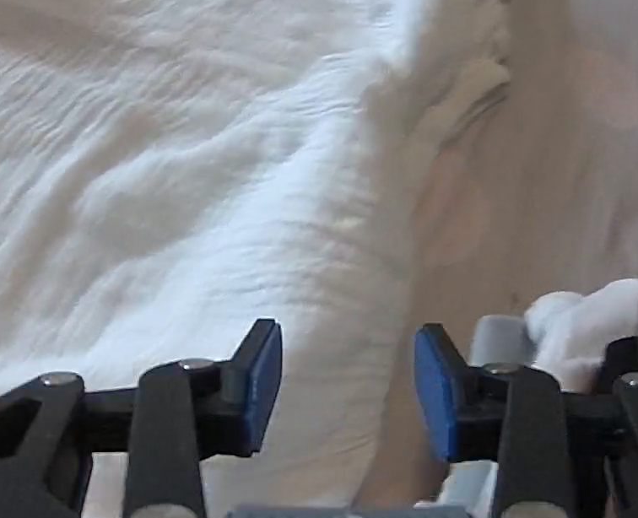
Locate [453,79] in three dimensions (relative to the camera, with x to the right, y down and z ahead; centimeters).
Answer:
(8.2, -10.9, 36.9)

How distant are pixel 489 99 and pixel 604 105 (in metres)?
0.101

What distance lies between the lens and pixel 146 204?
303 mm

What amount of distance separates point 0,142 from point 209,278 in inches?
5.24

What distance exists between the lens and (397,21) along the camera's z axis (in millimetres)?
353

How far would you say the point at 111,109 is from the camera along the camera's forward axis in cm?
31.9

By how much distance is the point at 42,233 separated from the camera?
28.4 cm

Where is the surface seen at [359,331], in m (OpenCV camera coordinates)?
(0.017, 0.030, 0.261)

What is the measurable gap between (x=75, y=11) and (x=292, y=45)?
0.439ft

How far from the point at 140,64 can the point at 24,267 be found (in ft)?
0.440

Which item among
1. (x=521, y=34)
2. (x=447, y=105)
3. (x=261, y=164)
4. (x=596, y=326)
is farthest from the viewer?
(x=521, y=34)

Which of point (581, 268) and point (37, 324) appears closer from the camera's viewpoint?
point (37, 324)

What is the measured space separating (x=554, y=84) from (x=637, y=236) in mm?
122

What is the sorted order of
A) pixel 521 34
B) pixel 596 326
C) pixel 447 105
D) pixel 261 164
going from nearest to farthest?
pixel 596 326
pixel 261 164
pixel 447 105
pixel 521 34

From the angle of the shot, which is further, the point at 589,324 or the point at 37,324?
the point at 37,324

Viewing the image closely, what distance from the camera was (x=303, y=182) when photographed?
27.6 cm

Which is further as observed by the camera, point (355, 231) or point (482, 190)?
point (482, 190)

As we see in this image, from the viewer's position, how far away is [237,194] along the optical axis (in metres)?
0.317

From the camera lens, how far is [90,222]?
11.48 inches

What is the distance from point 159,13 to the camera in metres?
0.354

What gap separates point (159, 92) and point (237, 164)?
0.202 ft

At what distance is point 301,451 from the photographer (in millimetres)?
245

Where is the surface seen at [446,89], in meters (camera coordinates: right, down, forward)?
(0.076, -0.101, 0.364)
